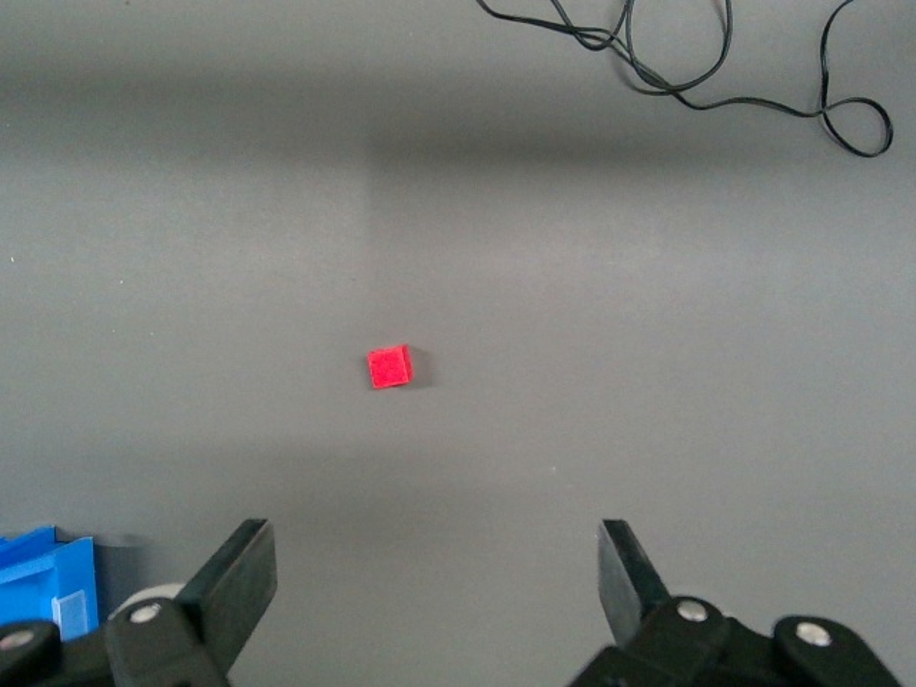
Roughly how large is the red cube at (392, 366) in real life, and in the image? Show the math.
Physical size: about 4.1 cm
Edge pixels: (369, 371), (410, 363)
Apparent size = sqrt((410 - 369)^2 + (371 - 363)^2) = 42 px
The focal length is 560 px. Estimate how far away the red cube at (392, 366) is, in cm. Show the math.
Distance from the camera = focal length * physical size / apparent size = 560 * 4.1 / 42 = 54.7 cm
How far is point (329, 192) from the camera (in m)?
0.571
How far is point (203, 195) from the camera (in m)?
0.578
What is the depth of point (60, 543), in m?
0.620
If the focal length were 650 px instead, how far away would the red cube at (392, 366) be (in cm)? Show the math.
Distance from the camera = focal length * physical size / apparent size = 650 * 4.1 / 42 = 63.5 cm
